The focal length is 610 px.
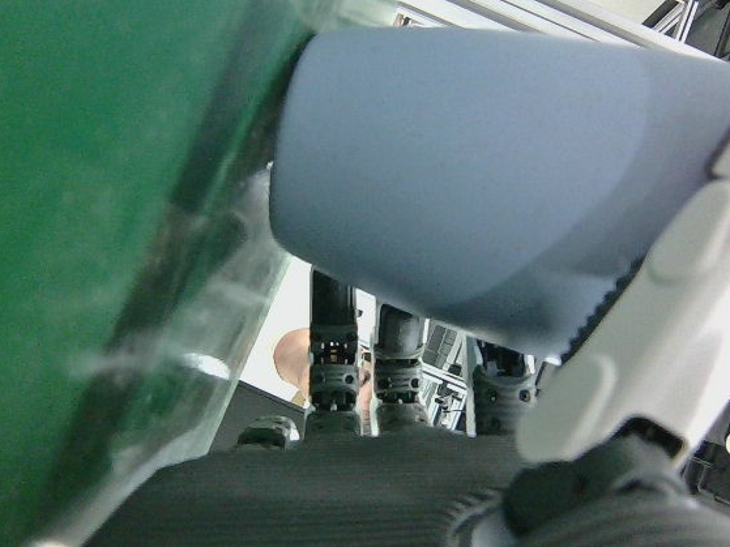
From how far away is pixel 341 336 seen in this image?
0.213 m

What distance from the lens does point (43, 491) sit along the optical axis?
0.113 metres

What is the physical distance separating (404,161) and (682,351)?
0.254ft

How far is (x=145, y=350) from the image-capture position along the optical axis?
0.136 metres

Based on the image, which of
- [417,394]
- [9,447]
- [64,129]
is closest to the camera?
[64,129]

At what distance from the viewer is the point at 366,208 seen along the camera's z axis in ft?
0.497

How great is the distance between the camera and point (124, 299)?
112 millimetres

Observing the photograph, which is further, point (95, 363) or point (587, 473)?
point (95, 363)

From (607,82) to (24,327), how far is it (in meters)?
0.121

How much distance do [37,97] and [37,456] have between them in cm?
6.6

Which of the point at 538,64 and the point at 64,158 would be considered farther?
the point at 538,64

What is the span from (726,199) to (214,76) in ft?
0.281

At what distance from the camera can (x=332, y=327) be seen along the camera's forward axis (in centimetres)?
21.3

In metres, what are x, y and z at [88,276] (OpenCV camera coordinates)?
(-0.043, 0.000, 0.093)

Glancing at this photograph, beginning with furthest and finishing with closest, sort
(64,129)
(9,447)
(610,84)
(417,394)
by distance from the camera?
(417,394) > (610,84) > (9,447) > (64,129)

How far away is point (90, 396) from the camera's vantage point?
117mm

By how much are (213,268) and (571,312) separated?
0.093 meters

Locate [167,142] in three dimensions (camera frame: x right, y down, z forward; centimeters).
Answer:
(-3.3, -2.2, 10.1)

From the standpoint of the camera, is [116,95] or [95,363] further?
[95,363]

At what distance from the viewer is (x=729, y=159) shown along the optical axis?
96mm

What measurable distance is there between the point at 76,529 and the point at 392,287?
0.097 meters

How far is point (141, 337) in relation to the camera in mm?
131

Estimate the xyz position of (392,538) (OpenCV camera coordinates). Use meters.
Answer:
(0.004, 0.038, 0.086)
